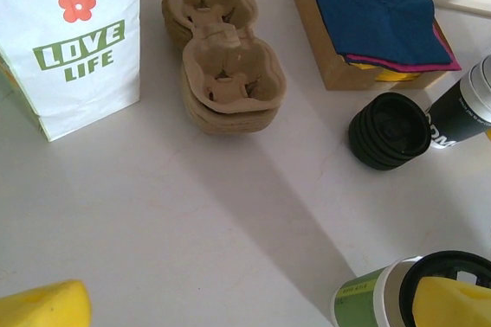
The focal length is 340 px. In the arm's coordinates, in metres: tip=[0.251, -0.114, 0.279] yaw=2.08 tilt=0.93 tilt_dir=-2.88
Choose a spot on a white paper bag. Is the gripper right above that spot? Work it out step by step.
White paper bag: pixel (57, 23)
Spot straight below the gripper: (166, 322)
Gap right in the picture ≈ -0.108 m
Gap up in the picture ≈ 0.191 m
Picture right, in the arm's axes = (cos(yaw), sin(yaw)) = (cos(2.08), sin(2.08)) = (-0.487, 0.873)
Picture up, in the arm's axes = (-sin(yaw), cos(yaw)) = (-0.873, -0.487)
Move = gap right * picture right + gap up * picture up = -0.108 * (-0.487, 0.873) + 0.191 * (-0.873, -0.487) = (-0.114, -0.187) m
Target = tip + move = (0.251, -0.114) + (-0.114, -0.187) = (0.137, -0.301) m
Length of the move = sqrt((-0.114)^2 + (-0.187)^2) = 0.219 m
Lined up (within 0.02 m)? 0.219 >= 0.02, so no
